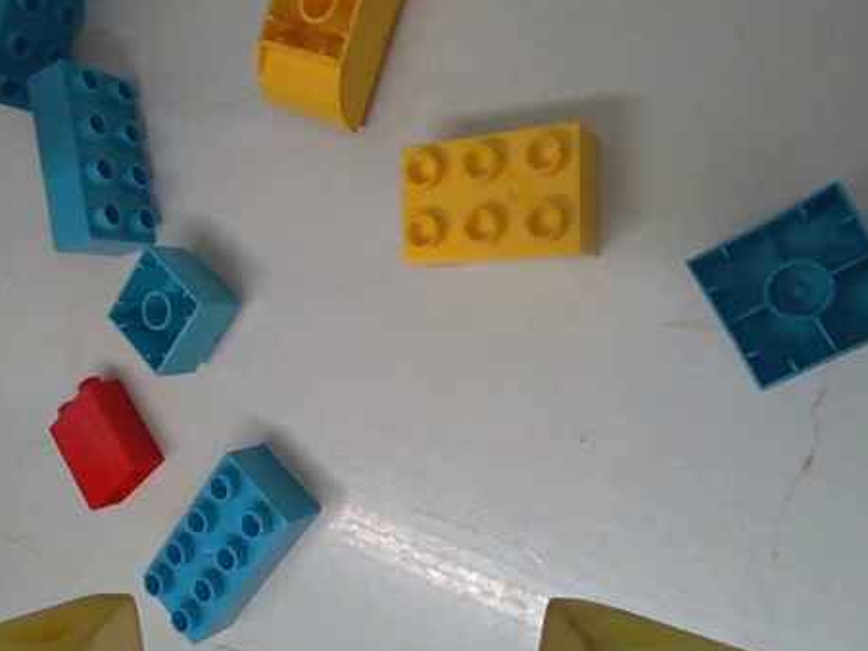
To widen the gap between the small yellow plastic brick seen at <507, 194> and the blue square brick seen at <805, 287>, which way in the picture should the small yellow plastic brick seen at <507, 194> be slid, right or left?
Left
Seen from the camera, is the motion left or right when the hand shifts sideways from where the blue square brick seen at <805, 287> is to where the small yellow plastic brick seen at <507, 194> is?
Left
